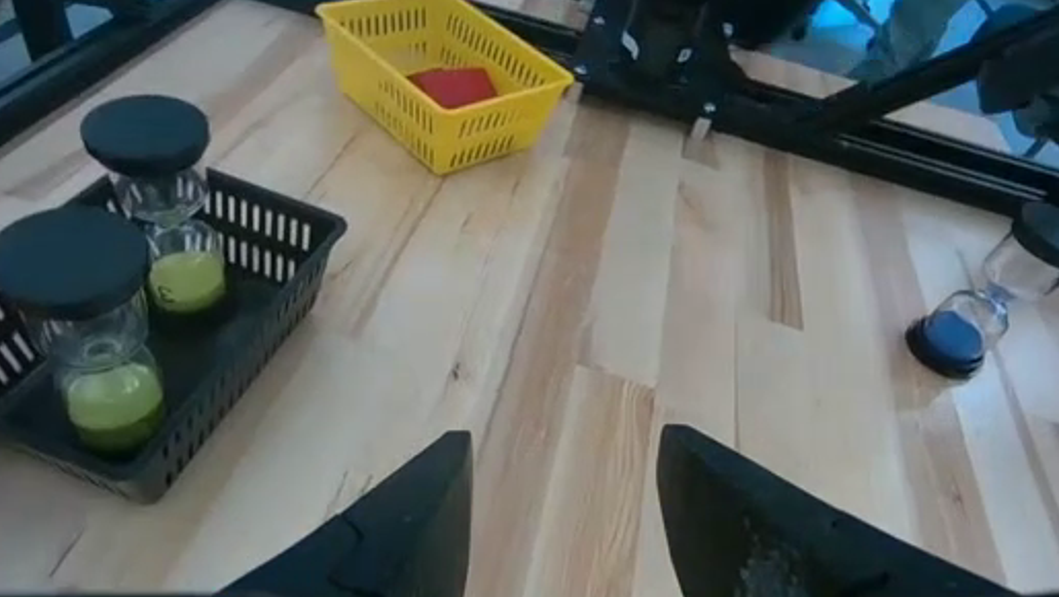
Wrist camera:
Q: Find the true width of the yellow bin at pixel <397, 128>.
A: I'd say 6.8in.
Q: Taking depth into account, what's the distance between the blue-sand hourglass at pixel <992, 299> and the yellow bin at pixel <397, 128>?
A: It comes to 14.9in.
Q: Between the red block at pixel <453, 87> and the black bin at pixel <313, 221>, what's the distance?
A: My estimate is 7.8in.
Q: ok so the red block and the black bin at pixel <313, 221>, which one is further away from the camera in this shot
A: I'd go with the red block.
